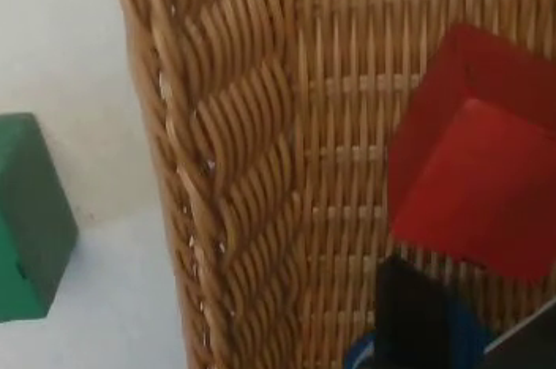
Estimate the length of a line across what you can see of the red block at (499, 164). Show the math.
Real size ≈ 7.0 cm
Opposite edges: (454, 260), (549, 61)
Size in pixels = √((549 - 454)² + (260 - 61)²) = 221 px
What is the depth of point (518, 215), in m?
0.277
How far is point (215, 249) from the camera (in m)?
0.290
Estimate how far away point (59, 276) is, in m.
0.331
